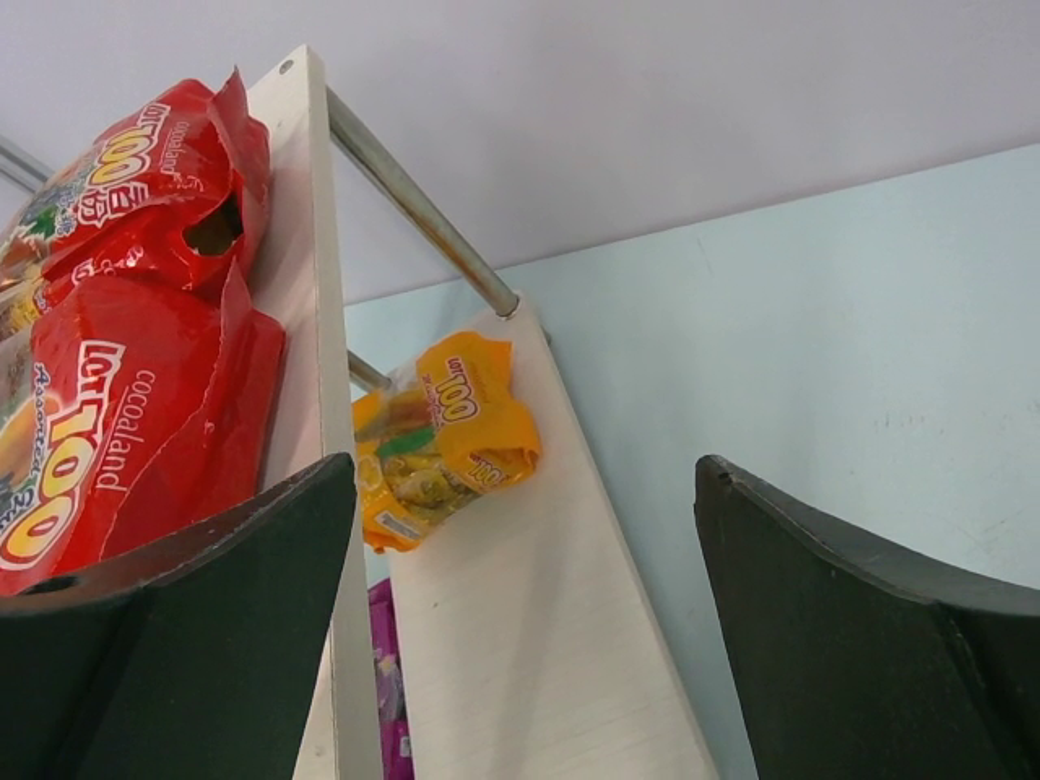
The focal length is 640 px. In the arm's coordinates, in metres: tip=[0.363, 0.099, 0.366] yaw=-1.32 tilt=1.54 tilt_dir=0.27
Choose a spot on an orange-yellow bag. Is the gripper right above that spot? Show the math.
Orange-yellow bag: at (446, 437)
Where the gripper would land: (819, 713)
Gap right in the picture ≈ -0.198 m
Gap up in the picture ≈ 0.188 m
Picture right, in the arm's axes = (cos(yaw), sin(yaw)) = (cos(-1.32), sin(-1.32)) = (0.248, -0.969)
Picture up, in the arm's axes = (-sin(yaw), cos(yaw)) = (0.969, 0.248)
Move = gap right · picture right + gap up · picture up = -0.198 · (0.248, -0.969) + 0.188 · (0.969, 0.248) = (0.133, 0.238) m
New position = tip + move = (0.363, 0.099) + (0.133, 0.238) = (0.496, 0.337) m
Distance to move = √(0.133² + 0.238²) = 0.273 m
Lined up (within 0.02 m)? 0.273 ≥ 0.02, so no
